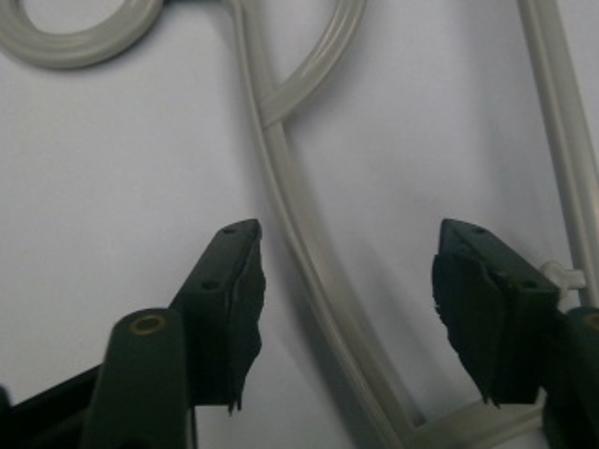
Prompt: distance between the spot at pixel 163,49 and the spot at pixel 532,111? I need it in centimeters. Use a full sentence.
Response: Taking depth into account, the spot at pixel 163,49 and the spot at pixel 532,111 are 13.4 cm apart.

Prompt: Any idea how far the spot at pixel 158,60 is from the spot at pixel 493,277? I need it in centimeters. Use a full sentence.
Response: Measured in 3D, the distance from the spot at pixel 158,60 to the spot at pixel 493,277 is 13.1 cm.

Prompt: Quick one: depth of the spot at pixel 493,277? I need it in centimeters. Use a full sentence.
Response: The camera's distance to the spot at pixel 493,277 comes out to 7.2 cm.

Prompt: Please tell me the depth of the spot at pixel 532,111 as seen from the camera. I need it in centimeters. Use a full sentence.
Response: Measured from the camera, the spot at pixel 532,111 is 14.3 cm away.

